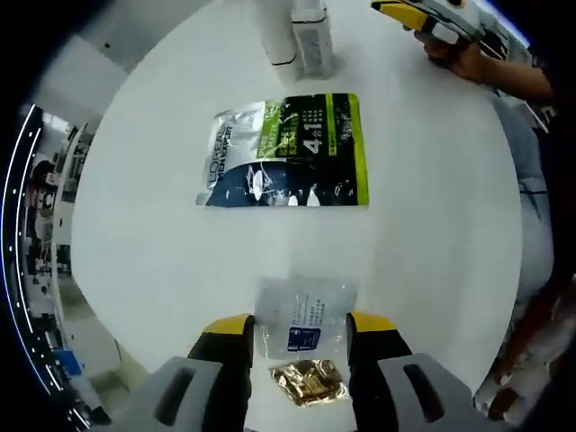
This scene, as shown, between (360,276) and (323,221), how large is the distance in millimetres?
51

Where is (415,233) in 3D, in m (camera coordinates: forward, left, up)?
(0.130, -0.095, -0.005)

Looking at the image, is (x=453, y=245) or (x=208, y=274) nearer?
(x=453, y=245)

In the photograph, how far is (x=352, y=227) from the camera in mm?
141

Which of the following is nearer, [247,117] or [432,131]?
[432,131]

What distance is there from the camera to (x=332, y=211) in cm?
14.6

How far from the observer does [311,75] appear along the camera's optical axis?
162 mm

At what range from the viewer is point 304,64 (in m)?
0.146

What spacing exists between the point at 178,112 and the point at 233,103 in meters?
0.104

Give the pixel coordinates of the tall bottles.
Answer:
[297,36]

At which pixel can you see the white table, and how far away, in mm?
[162, 262], 175 mm

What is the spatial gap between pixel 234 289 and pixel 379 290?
11.9cm

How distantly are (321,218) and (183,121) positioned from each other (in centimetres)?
22.8

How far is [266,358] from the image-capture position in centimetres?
13.5

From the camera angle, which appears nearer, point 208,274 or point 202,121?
point 208,274

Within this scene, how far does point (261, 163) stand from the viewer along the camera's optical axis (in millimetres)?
160

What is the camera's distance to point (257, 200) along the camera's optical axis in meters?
0.158

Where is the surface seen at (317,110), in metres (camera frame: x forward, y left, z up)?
(0.157, -0.020, 0.112)

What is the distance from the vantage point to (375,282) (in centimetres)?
13.1
